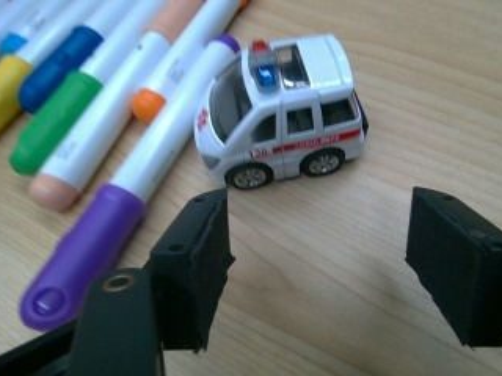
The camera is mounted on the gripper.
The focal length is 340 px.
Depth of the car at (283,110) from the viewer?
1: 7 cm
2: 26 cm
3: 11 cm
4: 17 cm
3
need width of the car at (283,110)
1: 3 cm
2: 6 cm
2
